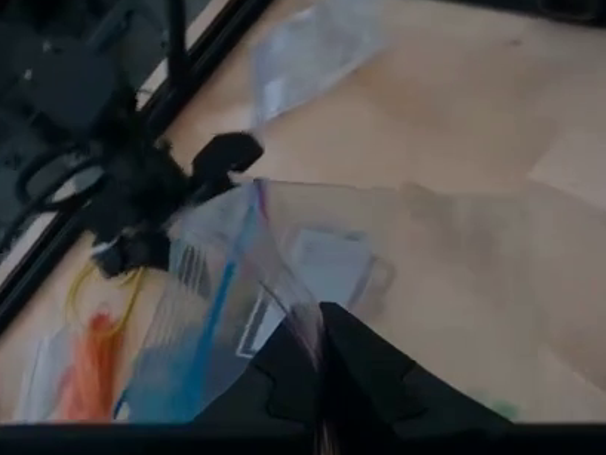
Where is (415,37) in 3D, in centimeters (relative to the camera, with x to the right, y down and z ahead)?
(10.6, -17.9, 46.0)

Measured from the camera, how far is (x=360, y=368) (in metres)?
0.074

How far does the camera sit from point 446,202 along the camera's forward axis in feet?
1.165

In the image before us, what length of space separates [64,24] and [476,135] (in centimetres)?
333.8

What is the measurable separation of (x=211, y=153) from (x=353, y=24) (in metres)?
0.254

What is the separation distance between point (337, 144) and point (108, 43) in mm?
2939

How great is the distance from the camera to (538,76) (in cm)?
36.1

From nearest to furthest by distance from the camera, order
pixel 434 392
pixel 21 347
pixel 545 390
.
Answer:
1. pixel 434 392
2. pixel 545 390
3. pixel 21 347

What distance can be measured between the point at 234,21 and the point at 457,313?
1.756 ft

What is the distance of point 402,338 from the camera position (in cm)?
32.3

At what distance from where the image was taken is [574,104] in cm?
33.4

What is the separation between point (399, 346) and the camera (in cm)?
32.1

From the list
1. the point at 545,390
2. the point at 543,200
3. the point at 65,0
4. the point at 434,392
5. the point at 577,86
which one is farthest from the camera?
the point at 65,0

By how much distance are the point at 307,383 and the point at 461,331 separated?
0.850 ft

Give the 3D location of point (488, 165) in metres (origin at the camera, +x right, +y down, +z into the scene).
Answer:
(0.132, -0.044, 0.350)

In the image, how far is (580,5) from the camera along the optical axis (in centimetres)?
34.4

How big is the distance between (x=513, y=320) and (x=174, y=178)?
0.277 meters

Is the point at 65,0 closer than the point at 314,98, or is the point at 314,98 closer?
the point at 314,98

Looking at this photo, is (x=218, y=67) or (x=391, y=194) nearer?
(x=391, y=194)

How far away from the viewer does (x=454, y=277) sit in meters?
0.323

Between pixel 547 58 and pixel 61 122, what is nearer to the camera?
pixel 61 122

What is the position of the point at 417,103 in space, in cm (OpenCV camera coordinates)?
(9.8, -10.7, 41.9)

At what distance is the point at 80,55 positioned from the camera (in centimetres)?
33.4
